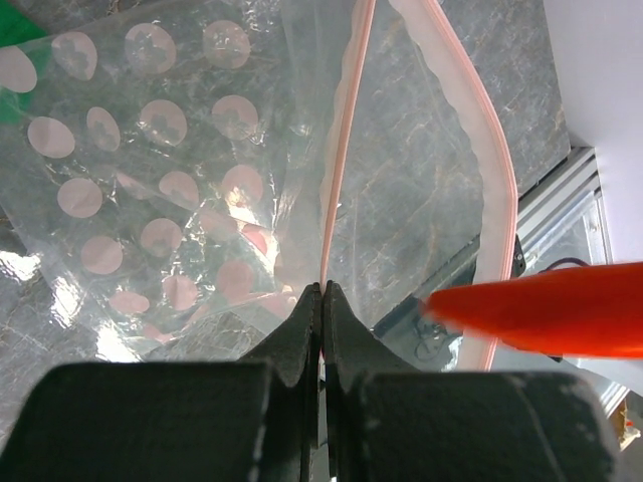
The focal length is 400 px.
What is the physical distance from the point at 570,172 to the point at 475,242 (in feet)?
0.701

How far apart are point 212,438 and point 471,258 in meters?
0.528

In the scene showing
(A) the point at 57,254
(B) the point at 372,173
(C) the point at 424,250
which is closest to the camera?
(A) the point at 57,254

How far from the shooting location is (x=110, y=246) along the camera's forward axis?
30.6 cm

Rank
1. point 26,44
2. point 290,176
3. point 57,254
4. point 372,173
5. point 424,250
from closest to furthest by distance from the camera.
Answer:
point 26,44
point 57,254
point 290,176
point 372,173
point 424,250

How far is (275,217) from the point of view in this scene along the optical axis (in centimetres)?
37.1

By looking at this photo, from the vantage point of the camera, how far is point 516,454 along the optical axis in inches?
1.17

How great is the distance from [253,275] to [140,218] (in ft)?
0.362

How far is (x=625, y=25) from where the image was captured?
47.7cm

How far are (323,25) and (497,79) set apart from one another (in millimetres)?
245

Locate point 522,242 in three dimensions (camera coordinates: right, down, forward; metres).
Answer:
(0.282, 0.000, 0.566)

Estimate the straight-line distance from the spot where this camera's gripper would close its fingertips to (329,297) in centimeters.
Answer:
2.1

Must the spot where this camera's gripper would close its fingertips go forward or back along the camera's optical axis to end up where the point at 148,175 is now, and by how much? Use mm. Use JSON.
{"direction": "forward", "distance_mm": 160}

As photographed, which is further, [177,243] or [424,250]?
[424,250]

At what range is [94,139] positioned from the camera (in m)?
0.288

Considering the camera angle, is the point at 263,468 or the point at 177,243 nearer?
the point at 263,468

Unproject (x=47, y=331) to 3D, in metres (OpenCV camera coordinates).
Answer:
(-0.216, 0.069, 0.301)

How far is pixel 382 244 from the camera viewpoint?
17.45 inches

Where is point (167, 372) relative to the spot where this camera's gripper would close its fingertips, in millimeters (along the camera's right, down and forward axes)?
(-12, -7, -116)

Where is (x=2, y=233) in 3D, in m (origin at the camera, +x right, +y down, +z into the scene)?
(-0.229, -0.006, 0.275)

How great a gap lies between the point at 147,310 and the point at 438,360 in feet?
1.206

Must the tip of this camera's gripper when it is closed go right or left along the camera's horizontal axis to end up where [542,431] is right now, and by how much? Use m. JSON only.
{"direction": "right", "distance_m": 0.019}

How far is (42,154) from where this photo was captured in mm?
276

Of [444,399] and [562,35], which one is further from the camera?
[562,35]

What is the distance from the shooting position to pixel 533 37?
0.494 m

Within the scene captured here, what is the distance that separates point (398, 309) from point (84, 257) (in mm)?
330

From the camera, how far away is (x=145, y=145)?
304 mm
